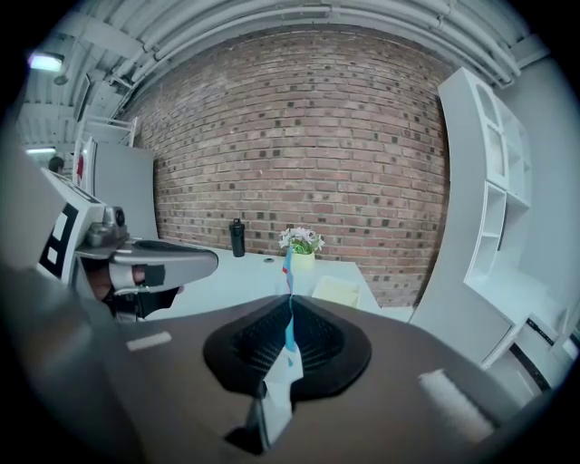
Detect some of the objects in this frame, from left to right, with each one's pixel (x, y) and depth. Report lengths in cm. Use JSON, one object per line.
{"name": "black bottle", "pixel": [236, 228], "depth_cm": 69.2}
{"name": "potted flower plant", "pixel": [304, 242], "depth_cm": 62.5}
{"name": "pale yellow tray", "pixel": [329, 288], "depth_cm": 34.2}

